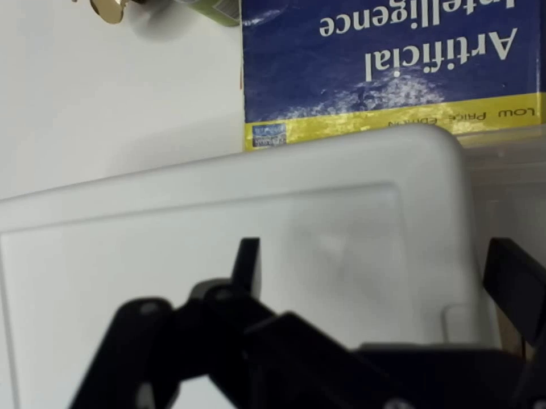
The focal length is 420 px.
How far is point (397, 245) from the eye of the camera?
6.61 inches

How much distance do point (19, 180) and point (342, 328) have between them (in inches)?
17.77

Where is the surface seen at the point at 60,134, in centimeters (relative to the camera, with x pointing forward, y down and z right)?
(45.0, -7.4, -22.3)

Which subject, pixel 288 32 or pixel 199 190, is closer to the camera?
pixel 199 190

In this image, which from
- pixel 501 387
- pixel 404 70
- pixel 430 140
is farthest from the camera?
pixel 404 70

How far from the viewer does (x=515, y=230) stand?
25.1 centimetres

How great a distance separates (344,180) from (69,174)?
366mm

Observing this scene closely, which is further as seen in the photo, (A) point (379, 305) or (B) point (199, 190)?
(B) point (199, 190)

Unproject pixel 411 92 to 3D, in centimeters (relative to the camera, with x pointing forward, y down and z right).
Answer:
(23.3, -6.3, 7.8)

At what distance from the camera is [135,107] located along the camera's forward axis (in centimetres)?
39.5

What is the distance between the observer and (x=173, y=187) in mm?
215

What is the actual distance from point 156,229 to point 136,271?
0.092 ft

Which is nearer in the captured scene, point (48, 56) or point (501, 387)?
point (501, 387)

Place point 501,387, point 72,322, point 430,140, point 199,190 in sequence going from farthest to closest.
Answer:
point 72,322 > point 199,190 > point 430,140 > point 501,387

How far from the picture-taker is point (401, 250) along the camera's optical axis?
16.7 centimetres

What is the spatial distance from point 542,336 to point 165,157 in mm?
338

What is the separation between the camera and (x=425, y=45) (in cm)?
22.9

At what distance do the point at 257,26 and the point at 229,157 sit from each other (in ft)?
0.402

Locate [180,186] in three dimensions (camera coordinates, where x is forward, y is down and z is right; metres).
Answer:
(0.213, -0.009, -0.046)

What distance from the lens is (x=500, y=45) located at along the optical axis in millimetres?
212

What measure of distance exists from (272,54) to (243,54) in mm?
22

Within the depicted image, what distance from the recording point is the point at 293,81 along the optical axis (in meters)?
0.266

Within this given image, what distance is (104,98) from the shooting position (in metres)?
0.414
